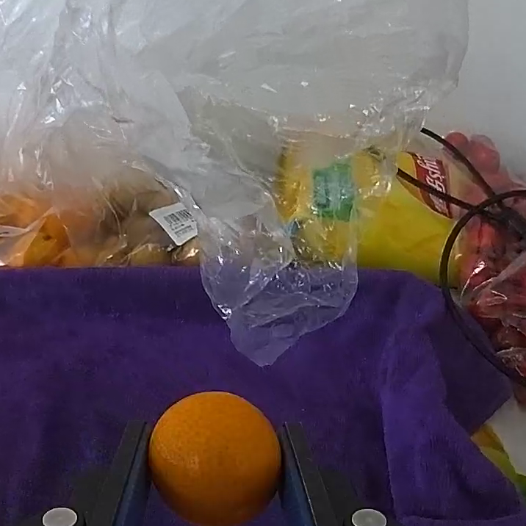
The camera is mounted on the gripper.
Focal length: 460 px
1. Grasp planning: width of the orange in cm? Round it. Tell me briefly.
To grasp the orange, the gripper must open about 3 centimeters.
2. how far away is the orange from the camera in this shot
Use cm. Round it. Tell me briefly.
Measured from the camera, the orange is 10 centimeters away.
